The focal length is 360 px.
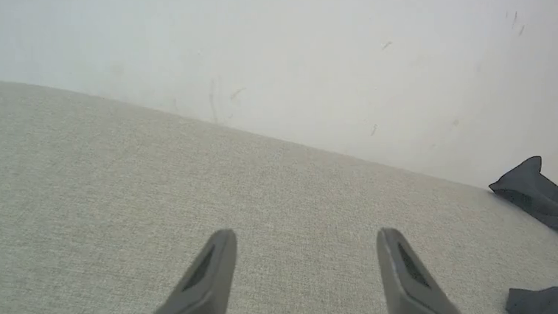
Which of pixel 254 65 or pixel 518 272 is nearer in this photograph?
pixel 518 272

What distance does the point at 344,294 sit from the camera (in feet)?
0.772

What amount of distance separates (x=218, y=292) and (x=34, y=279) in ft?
0.599

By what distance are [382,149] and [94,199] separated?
45.8 centimetres

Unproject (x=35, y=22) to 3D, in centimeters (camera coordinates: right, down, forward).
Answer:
(-34.1, -18.8, 55.5)

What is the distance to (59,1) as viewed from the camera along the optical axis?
538 millimetres

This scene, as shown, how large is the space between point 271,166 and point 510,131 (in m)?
0.451

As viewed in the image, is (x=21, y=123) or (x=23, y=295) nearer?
(x=23, y=295)

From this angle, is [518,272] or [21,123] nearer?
[518,272]

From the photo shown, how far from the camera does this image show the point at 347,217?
0.312 metres

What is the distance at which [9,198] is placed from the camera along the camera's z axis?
0.865 ft

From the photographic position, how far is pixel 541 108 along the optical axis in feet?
1.807

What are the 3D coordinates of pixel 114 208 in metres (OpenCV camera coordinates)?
(-0.117, 0.038, 0.270)

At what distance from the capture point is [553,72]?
520 mm

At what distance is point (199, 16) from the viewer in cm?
53.1

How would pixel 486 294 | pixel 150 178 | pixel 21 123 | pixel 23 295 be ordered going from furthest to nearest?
pixel 21 123 → pixel 150 178 → pixel 486 294 → pixel 23 295

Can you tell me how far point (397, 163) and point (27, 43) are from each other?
0.600 meters

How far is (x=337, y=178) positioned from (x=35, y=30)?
0.491m

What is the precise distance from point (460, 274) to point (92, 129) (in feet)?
1.184

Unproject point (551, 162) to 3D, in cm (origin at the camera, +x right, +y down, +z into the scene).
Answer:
(48.7, 0.8, 59.7)

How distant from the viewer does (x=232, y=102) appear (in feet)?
1.946

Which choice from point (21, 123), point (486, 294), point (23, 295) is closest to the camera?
point (23, 295)

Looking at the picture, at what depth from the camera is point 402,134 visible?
595mm
